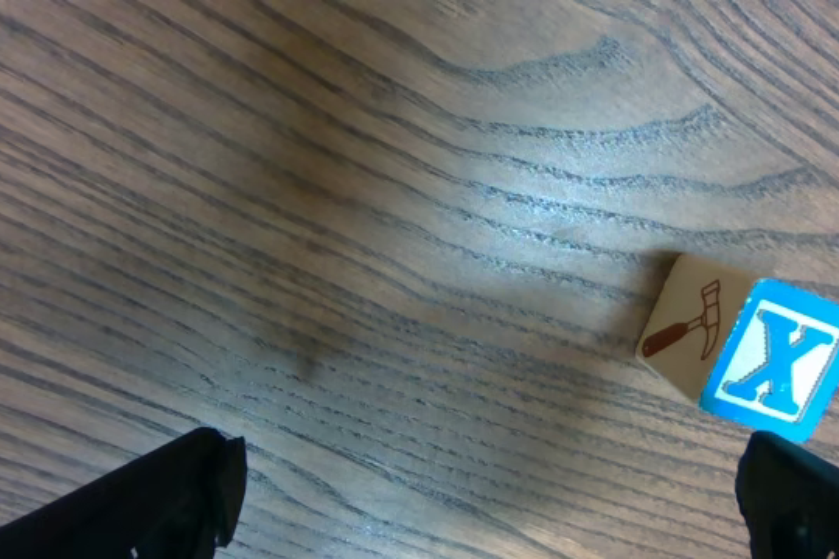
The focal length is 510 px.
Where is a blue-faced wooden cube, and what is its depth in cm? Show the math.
Location: (748, 340)
Endpoints: (720, 414), (775, 281)
Size in pixels = sqrt((775 - 720)^2 + (414 - 281)^2) = 144 px
True size ≈ 3.0 cm
Depth = focal length * true size / size in pixels = 510 * 3.0 / 144 = 10.6 cm
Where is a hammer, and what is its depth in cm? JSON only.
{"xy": [659, 340], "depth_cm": 12.5}
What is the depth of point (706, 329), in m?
0.110
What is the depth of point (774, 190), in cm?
13.1
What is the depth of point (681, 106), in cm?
12.3
